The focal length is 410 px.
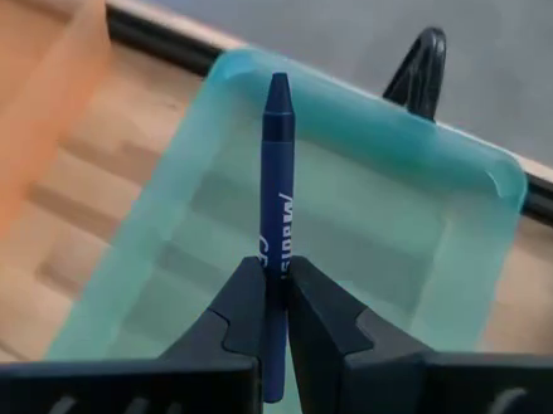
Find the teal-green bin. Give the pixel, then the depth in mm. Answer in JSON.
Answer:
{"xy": [465, 179], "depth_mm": 270}

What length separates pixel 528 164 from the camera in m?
0.305

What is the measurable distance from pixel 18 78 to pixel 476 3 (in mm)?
1462

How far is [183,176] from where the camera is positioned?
26.4 centimetres

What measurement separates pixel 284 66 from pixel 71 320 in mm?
210

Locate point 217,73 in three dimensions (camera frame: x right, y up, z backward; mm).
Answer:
(-36, 79, -240)

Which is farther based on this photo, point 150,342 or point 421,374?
point 150,342

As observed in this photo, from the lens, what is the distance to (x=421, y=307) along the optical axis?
0.901 ft

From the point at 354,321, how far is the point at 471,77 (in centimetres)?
139.2

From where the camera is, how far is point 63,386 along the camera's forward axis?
0.033 m

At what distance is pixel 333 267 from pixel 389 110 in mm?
106

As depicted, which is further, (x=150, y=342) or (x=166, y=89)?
(x=166, y=89)

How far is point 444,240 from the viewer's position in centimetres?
28.9

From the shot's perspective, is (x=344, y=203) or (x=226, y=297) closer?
(x=226, y=297)

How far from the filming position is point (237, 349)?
0.061m

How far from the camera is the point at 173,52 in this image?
0.992 feet

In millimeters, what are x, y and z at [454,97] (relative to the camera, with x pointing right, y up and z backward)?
(522, 325, -1253)

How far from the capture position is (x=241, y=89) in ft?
0.888
